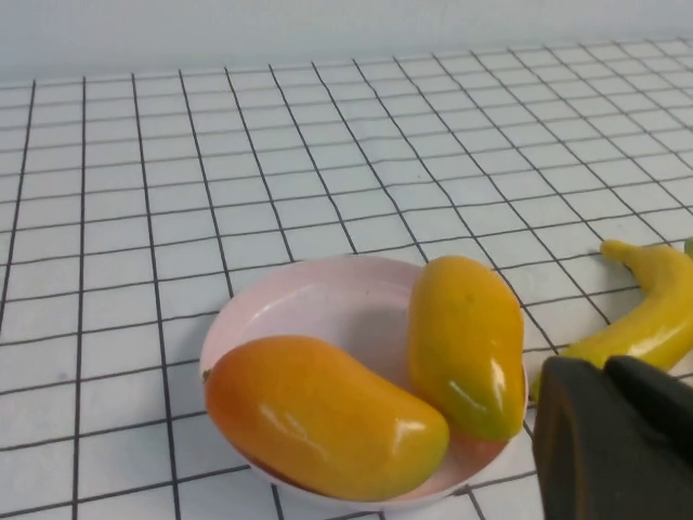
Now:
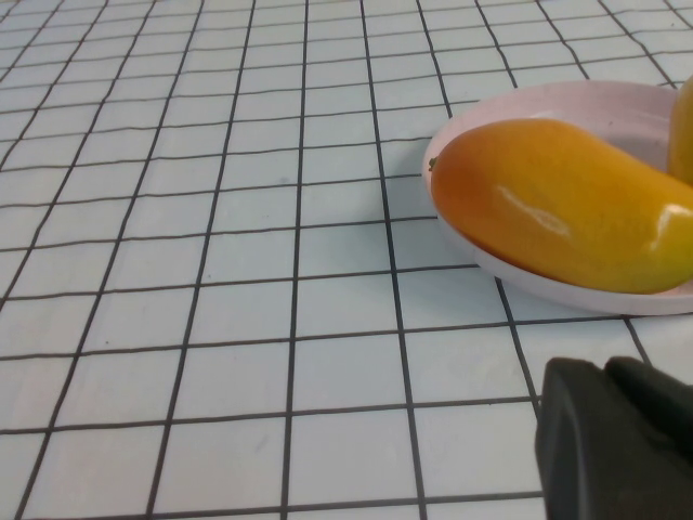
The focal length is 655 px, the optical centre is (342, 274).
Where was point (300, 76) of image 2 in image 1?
[78, 239]
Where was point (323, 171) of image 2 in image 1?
[103, 361]
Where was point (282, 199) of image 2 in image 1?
[59, 401]
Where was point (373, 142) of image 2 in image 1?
[154, 321]
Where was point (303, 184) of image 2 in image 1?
[82, 380]
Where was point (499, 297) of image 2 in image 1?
[273, 502]
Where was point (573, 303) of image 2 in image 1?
[334, 507]
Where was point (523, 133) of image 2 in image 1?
[283, 351]
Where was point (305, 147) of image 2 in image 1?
[84, 332]
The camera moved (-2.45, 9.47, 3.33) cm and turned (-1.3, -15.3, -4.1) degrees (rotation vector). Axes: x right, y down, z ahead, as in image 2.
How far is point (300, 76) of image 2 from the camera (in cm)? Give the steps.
In image 1: (78, 239)
Lens distortion: small
Corrected for the turn = (78, 239) rotated by (1.3, 15.3, 4.1) degrees = (269, 215)
Shift in y = 215 - 76 = 139 px
Pixels from centre = 215 - 274 = -59 px
Depth = (focal length × move down - pixels from centre × move ahead) / shift = (655 × 9.47 - (-59) × 3.33) / 139 = (6202.85 - (-196.47)) / 139 = 6399.32 / 139 = 46.0 cm
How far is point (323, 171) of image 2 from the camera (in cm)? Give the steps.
In image 1: (103, 361)
Lens distortion: small
Corrected for the turn = (103, 361) rotated by (1.3, 15.3, 4.1) degrees = (283, 331)
Shift in y = 331 - 171 = 160 px
Pixels from centre = 331 - 274 = 57 px
Depth = (focal length × move down - pixels from centre × move ahead) / shift = (655 × 9.47 - 57 × 3.33) / 160 = (6202.85 - 189.81) / 160 = 6013.04 / 160 = 37.6 cm
